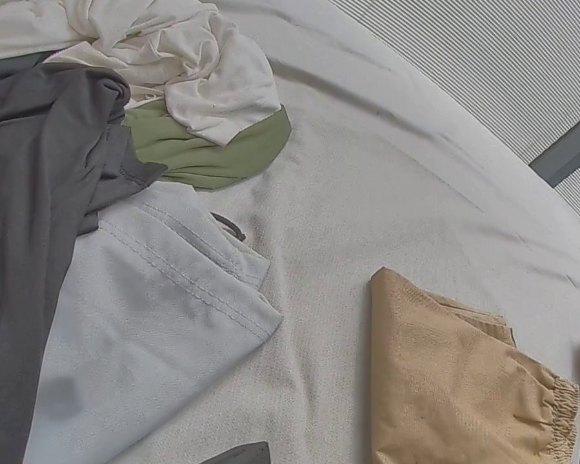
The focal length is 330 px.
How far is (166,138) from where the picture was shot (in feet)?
0.951

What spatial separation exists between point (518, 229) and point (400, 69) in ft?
1.787

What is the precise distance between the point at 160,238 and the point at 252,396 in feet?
0.368

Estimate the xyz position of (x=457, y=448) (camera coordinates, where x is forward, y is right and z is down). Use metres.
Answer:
(0.179, 0.106, 0.151)

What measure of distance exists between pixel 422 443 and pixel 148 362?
0.589 feet

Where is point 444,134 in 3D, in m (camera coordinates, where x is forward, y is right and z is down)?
(0.681, 0.327, -0.228)

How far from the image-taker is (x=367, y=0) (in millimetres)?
1013

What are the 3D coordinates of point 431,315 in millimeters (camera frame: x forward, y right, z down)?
(274, 123, 74)

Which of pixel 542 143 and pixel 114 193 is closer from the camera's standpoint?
pixel 114 193

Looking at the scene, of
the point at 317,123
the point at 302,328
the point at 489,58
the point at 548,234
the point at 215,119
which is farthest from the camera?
the point at 489,58

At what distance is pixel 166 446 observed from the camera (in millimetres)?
168

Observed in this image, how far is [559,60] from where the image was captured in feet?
3.000

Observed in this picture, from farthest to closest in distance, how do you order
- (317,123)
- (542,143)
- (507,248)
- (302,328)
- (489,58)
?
(542,143)
(489,58)
(507,248)
(317,123)
(302,328)

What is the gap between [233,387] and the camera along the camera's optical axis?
0.205 metres

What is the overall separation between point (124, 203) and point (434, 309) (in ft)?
0.850

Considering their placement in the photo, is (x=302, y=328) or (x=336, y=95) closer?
(x=302, y=328)

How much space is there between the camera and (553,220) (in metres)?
0.787

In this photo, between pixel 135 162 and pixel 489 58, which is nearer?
pixel 135 162

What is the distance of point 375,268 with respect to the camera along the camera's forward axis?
0.323m

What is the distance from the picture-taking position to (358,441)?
0.673 ft

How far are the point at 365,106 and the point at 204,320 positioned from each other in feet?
1.475

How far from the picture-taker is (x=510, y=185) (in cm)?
73.4

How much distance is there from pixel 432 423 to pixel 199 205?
0.222 m
